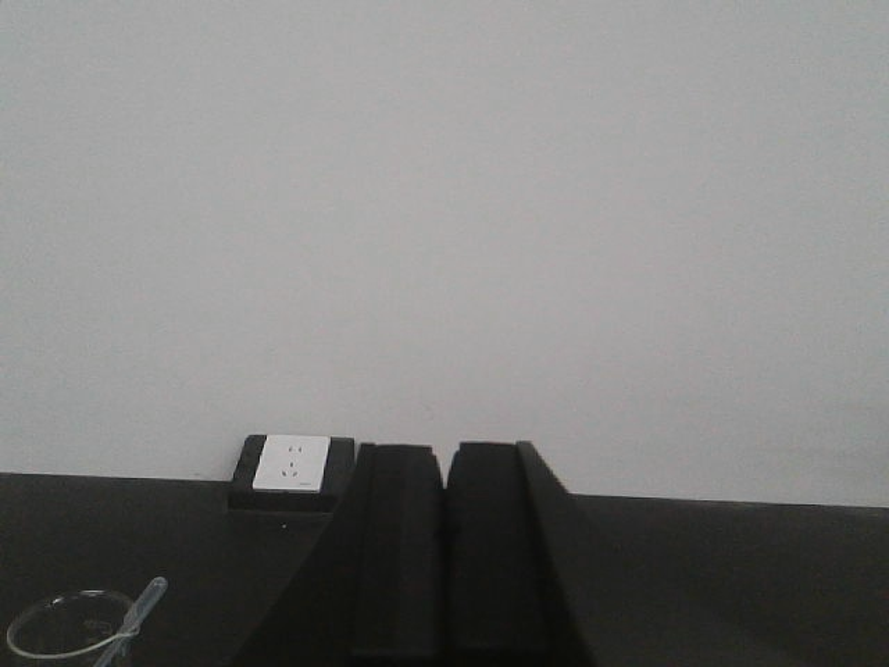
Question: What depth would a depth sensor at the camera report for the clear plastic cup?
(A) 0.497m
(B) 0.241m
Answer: A

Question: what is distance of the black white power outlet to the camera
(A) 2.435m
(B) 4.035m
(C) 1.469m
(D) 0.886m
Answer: D

